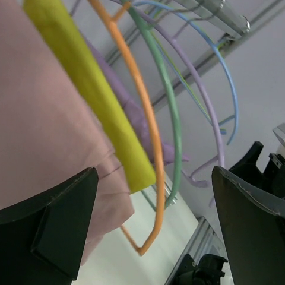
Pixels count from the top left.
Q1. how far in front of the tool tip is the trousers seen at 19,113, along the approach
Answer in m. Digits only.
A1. 0.097

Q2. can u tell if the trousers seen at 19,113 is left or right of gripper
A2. left

